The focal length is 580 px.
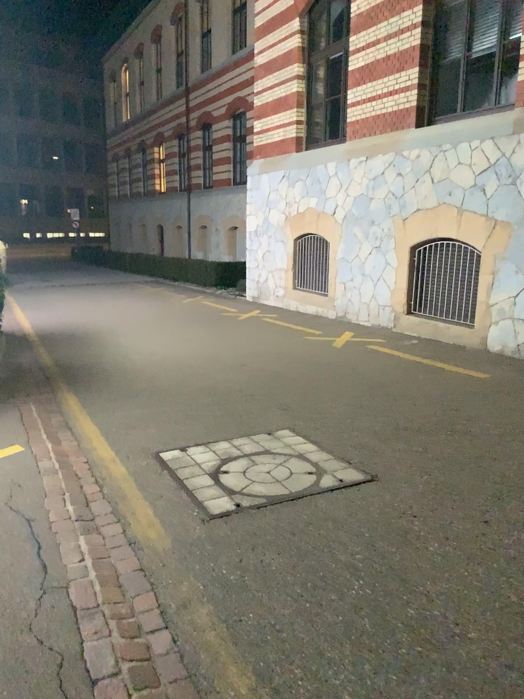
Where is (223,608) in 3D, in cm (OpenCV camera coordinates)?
(-15, 109, 238)

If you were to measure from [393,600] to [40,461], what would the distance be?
2.47 meters

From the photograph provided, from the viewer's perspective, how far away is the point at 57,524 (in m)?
3.01

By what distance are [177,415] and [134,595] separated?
2384 mm

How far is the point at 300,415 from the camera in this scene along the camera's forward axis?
4754 mm

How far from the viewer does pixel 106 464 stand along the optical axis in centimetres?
387

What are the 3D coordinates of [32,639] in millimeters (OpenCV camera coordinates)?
(-851, 1107, 2176)

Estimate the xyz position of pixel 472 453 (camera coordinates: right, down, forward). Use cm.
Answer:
(144, 76, 397)

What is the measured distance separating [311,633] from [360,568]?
498 millimetres

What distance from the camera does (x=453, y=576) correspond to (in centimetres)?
257

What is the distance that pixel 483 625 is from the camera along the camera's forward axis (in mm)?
2260

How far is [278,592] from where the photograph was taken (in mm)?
2480

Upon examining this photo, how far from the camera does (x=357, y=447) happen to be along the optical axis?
13.4 feet

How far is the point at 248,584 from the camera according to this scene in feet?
8.33

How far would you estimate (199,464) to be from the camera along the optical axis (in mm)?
3816

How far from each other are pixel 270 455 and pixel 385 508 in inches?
38.0

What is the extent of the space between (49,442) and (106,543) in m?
1.60
